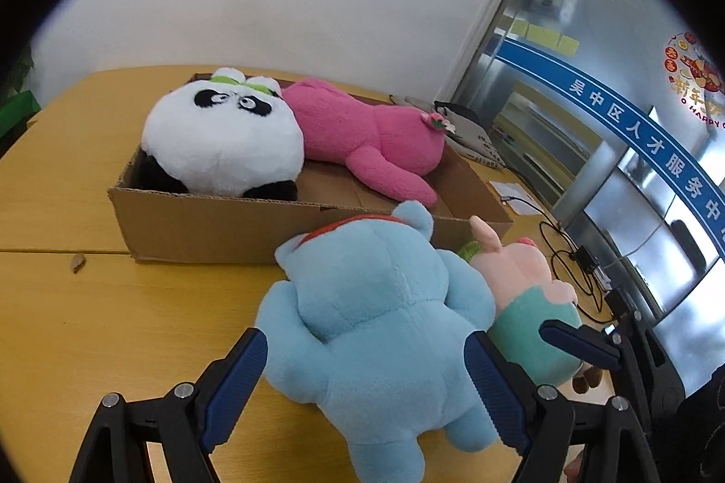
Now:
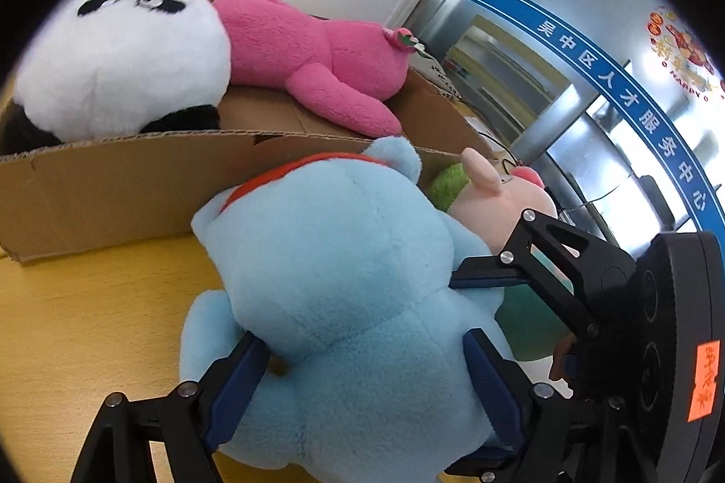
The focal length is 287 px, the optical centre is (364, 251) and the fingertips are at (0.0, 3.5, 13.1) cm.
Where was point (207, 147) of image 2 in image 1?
[289, 210]
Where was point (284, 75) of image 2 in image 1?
[344, 155]
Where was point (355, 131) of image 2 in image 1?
[398, 200]
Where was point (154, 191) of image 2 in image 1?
[254, 234]
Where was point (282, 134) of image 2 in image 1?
[339, 210]
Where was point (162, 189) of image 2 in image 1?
[260, 233]
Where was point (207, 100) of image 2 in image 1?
[289, 177]
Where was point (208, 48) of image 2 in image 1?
[289, 142]
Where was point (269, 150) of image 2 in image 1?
[329, 214]
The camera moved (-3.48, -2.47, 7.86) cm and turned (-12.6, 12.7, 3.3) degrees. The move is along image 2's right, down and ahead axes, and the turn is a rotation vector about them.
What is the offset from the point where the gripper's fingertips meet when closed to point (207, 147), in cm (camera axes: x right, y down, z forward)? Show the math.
In image 1: (289, 210)
Lens distortion: too large to triangulate
Depth ≈ 11.2 cm
Right of the camera ≈ -7.2 cm
Down from the camera ≈ -4.8 cm
Offset = (right, down, depth) − fingertips = (-7.2, -4.8, 11.2) − (0.0, 3.5, 13.1) = (-7.2, -8.3, -1.9) cm
Between the fingers? no
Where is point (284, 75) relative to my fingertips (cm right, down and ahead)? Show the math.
In image 1: (344, 155)
Lens distortion: too large to triangulate
Depth ≈ 25.4 cm
Right of the camera ≈ -8.4 cm
Down from the camera ≈ -18.6 cm
Offset = (right, down, depth) − fingertips = (-8.4, -18.6, 25.4) − (0.0, 3.5, 13.1) = (-8.4, -22.1, 12.3) cm
Between the fingers? no
